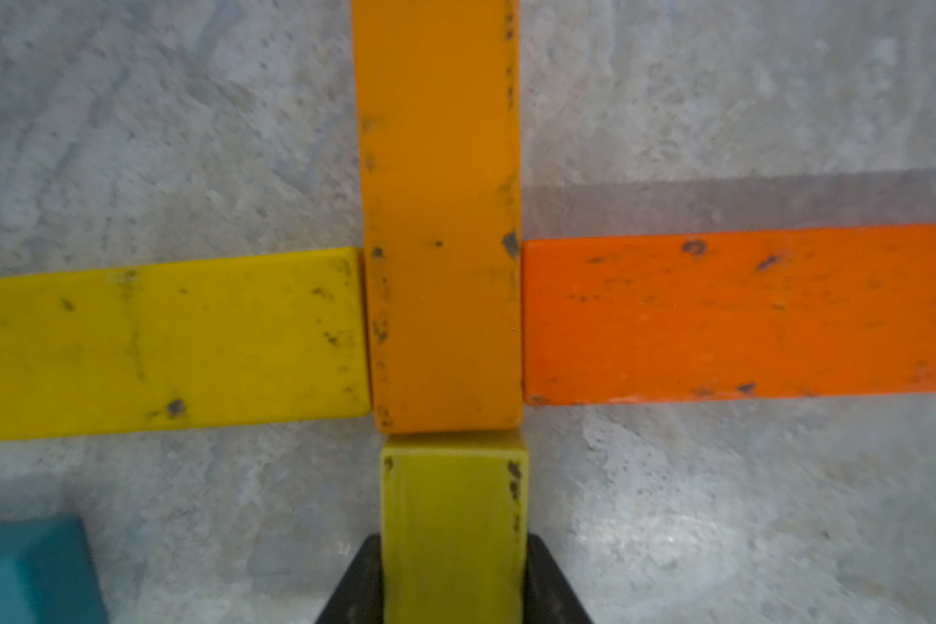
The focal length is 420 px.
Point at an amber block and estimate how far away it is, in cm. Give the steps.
Position in the image: (437, 181)
Endpoints: (360, 186), (520, 184)
Size in pixels = √((520 - 360)² + (186 - 184)²) = 160 px
Real size ≈ 2.7 cm
Depth = focal length × real size / size in pixels = 420 × 2.7 / 160 = 7.1 cm
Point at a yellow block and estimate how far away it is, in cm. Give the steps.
Position in the image: (125, 344)
Endpoints: (117, 268), (131, 431)
Size in pixels = √((131 - 117)² + (431 - 268)²) = 164 px
Real size ≈ 2.8 cm
Depth = focal length × real size / size in pixels = 420 × 2.8 / 164 = 7.2 cm
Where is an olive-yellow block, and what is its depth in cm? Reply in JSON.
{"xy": [450, 490], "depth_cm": 7.7}
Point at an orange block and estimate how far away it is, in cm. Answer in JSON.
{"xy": [768, 313], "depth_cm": 7.3}
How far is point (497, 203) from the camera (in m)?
0.071
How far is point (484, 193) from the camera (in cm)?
7.1
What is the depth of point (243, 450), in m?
0.094
